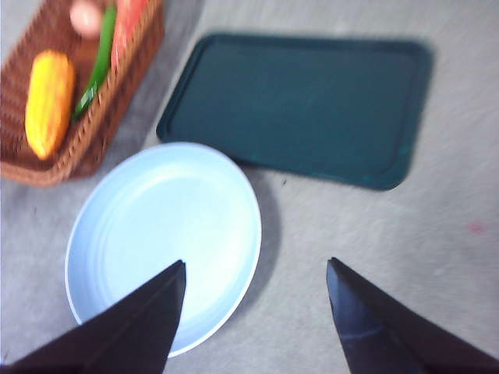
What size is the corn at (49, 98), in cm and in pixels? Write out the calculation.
True size ≈ 13.5 cm
Endpoints: (40, 159), (57, 52)
Size in the image = √((57 - 40)² + (159 - 52)²) = 108 px
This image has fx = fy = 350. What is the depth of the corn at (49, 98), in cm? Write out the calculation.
Depth = focal length · true size / size in the image = 350 · 13.5 / 108 = 43.8 cm
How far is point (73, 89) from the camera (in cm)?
43.2
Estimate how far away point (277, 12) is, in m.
0.417
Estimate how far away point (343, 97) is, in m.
0.343
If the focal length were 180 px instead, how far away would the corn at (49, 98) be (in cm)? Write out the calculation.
Depth = focal length · true size / size in the image = 180 · 13.5 / 108 = 22.5 cm
